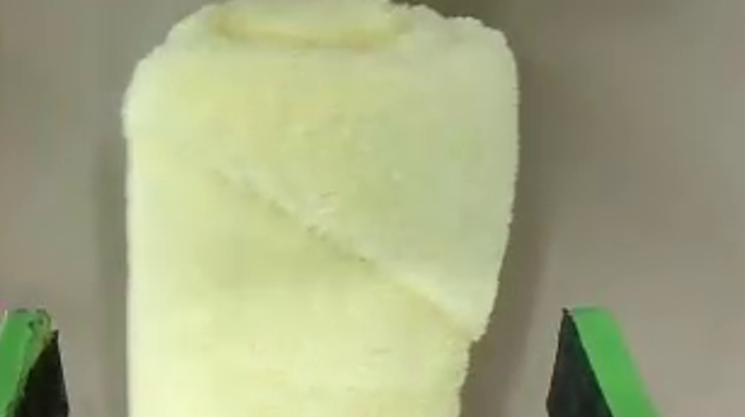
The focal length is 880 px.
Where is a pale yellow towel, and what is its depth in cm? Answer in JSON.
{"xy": [316, 236], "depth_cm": 15.4}
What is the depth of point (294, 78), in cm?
14.8
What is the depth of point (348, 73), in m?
0.15
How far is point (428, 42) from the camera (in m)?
0.16
